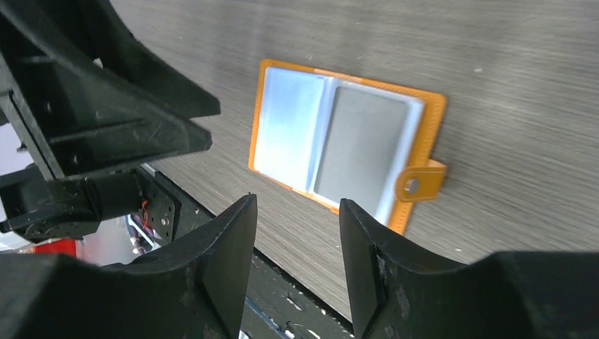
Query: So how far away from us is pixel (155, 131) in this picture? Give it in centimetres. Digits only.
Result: 17.7
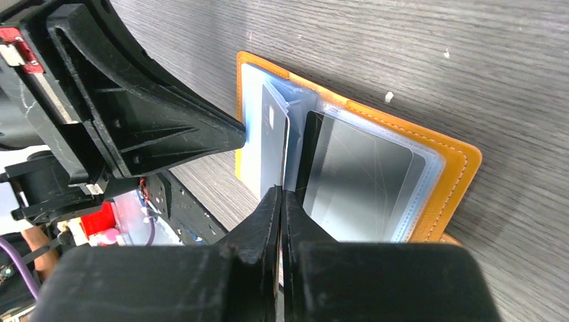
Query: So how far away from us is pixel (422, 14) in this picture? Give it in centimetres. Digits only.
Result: 11.3
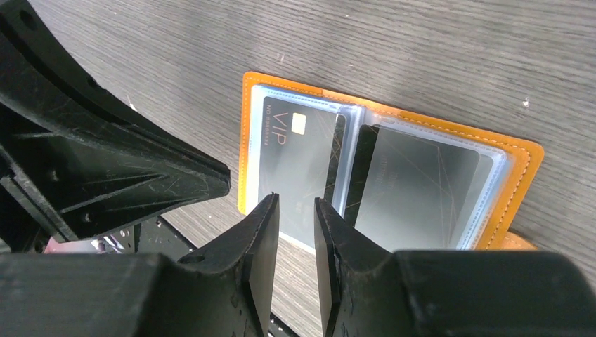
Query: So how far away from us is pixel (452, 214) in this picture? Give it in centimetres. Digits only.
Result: 14.0
